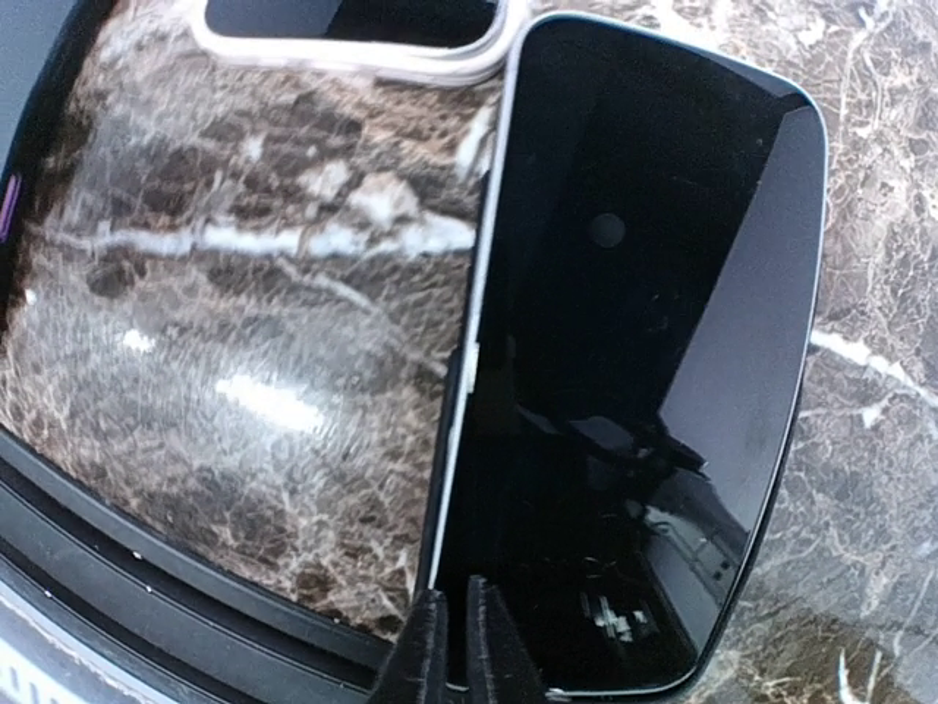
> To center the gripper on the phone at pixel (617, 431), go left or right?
Right
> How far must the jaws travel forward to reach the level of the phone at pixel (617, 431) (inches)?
About 0.7 in
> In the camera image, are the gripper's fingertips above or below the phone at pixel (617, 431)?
Below
